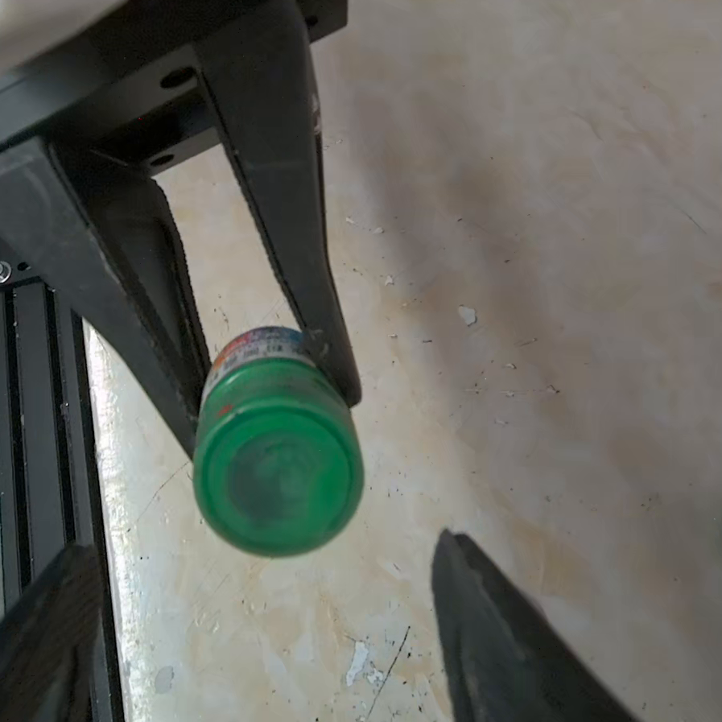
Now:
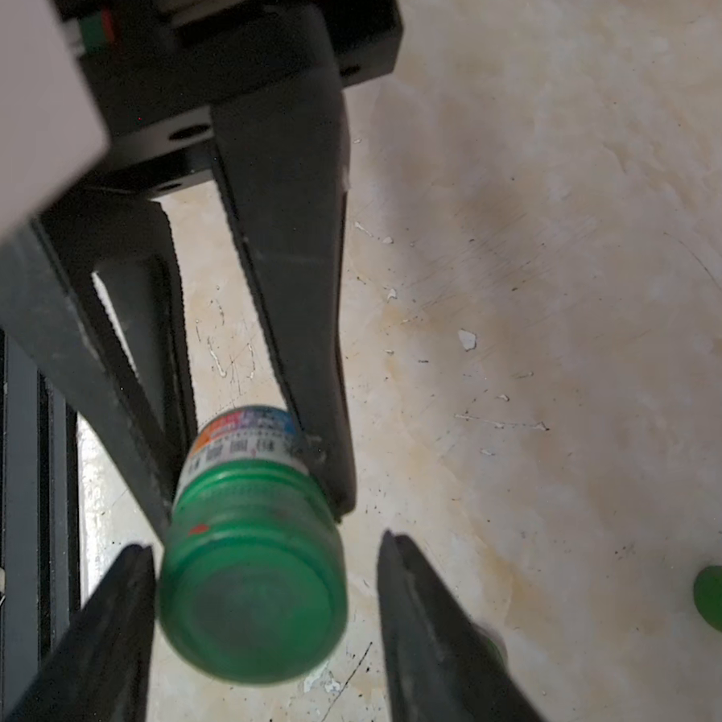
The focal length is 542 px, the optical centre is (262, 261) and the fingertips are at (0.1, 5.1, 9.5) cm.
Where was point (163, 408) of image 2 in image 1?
[180, 342]
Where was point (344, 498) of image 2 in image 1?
[349, 388]
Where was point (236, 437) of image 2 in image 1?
[248, 348]
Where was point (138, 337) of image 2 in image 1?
[151, 284]
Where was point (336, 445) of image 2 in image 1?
[336, 337]
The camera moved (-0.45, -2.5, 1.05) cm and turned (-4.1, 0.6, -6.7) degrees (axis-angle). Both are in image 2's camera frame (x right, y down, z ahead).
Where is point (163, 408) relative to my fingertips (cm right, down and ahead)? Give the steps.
Match in image 1: (180, 342)
Lens distortion: small
Without the rotation = (180, 342) rotated by (4.1, -0.6, 6.7) degrees = (168, 293)
Shift in y = 293 - 408 = -115 px
Pixels from centre = 293 - 261 = 32 px
Depth = (focal length * move down - pixels from centre * move ahead) / shift = (542 * (-2.5) - 32 * 1.05) / (-115) = (-1355 - 33.6) / (-115) = -1388.6 / (-115) = 12.1 cm
Right of the camera: about -2.2 cm
Down from the camera: about 3.1 cm
From the fingertips = (right, down, depth) - fingertips = (-2.2, 3.1, 12.1) - (0.1, 5.1, 9.5) = (-2.3, -2.0, 2.6) cm
Between the fingers? no
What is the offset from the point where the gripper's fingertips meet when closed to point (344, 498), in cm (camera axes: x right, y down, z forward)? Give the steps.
Match in image 1: (349, 388)
Lens distortion: small
Without the rotation = (349, 388) rotated by (4.1, -0.6, 6.7) degrees = (329, 356)
Shift in y = 356 - 498 = -142 px
Pixels from centre = 356 - 261 = 95 px
Depth = (focal length * move down - pixels from centre * move ahead) / shift = (542 * (-2.5) - 95 * 1.05) / (-142) = (-1355 - 99.75) / (-142) = -1454.75 / (-142) = 10.2 cm
Right of the camera: about 1.6 cm
Down from the camera: about 4.2 cm
From the fingertips = (right, down, depth) - fingertips = (1.6, 4.2, 10.2) - (0.1, 5.1, 9.5) = (1.5, -0.9, 0.7) cm
Between the fingers? maybe
